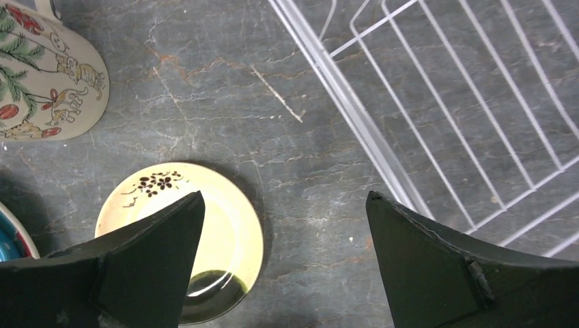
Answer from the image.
To push the mug at pixel 53,70 toward the gripper, which side of it should your hand go on, left or right, as seen from the camera? left
After giving the photo a quarter turn to the left, is the gripper below or above the mug at pixel 53,70? above
